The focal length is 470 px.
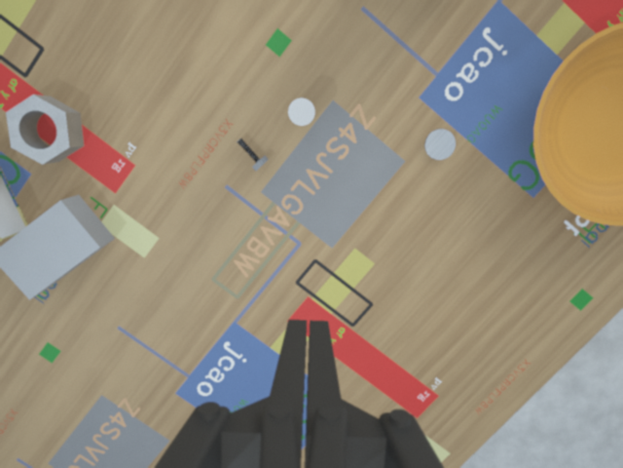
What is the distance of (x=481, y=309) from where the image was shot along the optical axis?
13.96 inches

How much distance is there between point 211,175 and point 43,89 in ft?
0.413

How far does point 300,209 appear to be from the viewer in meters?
0.337

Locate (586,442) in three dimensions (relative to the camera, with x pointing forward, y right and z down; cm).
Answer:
(119.3, 70.0, 52.9)

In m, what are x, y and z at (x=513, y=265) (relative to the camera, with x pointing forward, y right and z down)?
(0.347, 0.149, 0.023)

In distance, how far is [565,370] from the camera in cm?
114.8

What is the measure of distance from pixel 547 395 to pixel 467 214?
1.037 meters

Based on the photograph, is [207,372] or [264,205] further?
[207,372]

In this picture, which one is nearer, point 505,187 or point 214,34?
point 214,34

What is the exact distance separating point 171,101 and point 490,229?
0.242m

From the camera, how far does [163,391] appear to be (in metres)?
0.371

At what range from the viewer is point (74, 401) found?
0.373 meters

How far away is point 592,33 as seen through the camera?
12.20 inches

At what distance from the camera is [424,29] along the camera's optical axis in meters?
0.309

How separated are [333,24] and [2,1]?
0.217m

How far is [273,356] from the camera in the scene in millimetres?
364

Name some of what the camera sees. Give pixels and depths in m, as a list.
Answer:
- block (53, 246): 0.318 m
- cap (301, 111): 0.295 m
- nut (30, 136): 0.316 m
- bowl (585, 130): 0.320 m
- bolt (252, 154): 0.321 m
- coin (440, 144): 0.325 m
